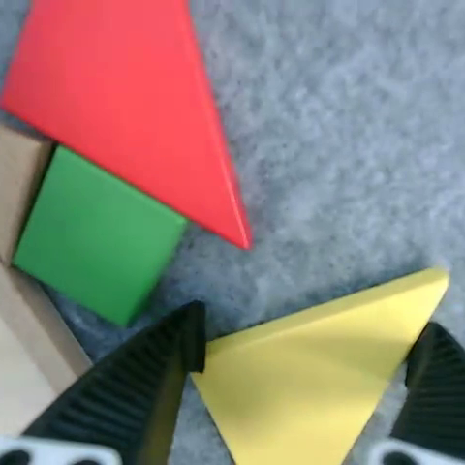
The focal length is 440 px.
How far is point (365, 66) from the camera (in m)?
0.09
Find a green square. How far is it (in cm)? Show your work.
Position in the image: (100, 233)
Edge pixels: (33, 204), (159, 276)
Apparent size = √((159 − 33)² + (276 − 204)²) = 145 px
Actual size ≈ 3.5 cm
Depth = focal length × actual size / apparent size = 440 × 3.5 / 145 = 10.6 cm
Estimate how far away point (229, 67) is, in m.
0.10
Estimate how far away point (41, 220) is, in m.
0.11
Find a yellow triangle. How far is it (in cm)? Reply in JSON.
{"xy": [313, 388], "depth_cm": 11.2}
